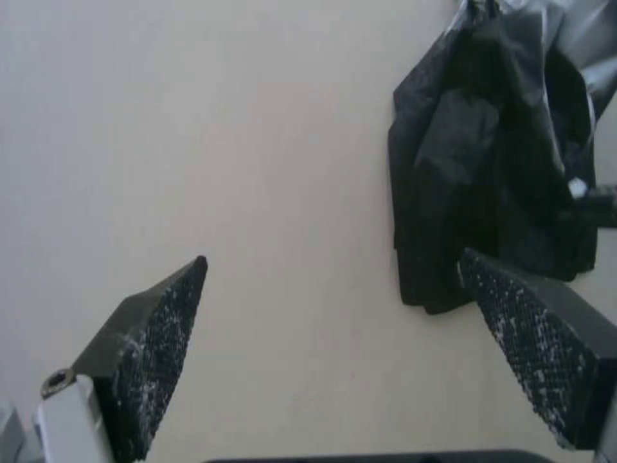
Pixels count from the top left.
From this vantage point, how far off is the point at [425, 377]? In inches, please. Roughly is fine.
About 21 in.
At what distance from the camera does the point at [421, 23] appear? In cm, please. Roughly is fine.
About 46 cm.
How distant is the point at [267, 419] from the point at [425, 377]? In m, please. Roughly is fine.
About 0.28 m.
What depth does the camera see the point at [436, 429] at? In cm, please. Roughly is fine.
About 56 cm.
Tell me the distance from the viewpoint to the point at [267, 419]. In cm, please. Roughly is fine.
About 55 cm.
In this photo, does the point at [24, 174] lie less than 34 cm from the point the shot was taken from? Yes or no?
No.
